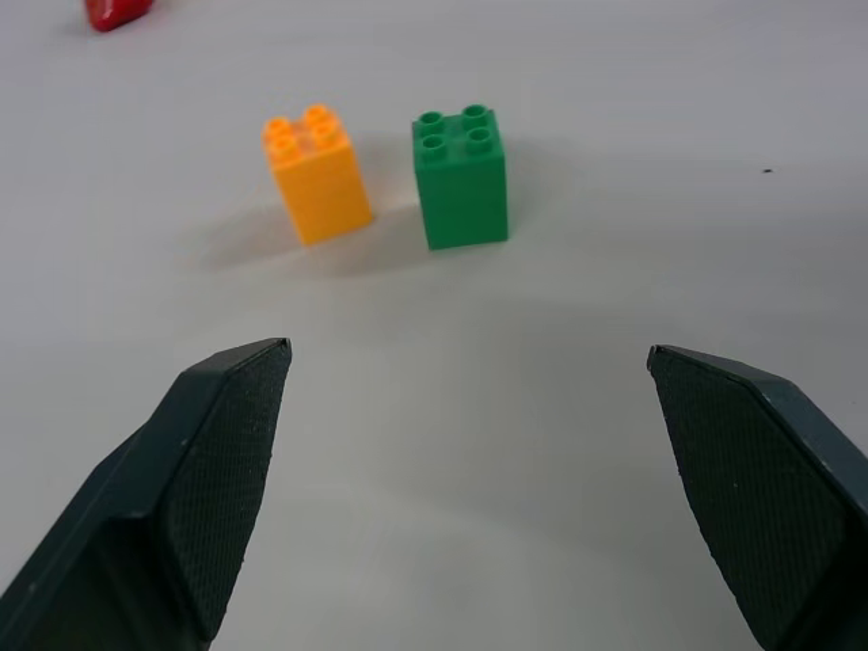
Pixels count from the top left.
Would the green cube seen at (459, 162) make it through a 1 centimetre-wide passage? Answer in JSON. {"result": false}
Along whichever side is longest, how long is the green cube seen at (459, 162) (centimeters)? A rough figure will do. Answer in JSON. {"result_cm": 5}
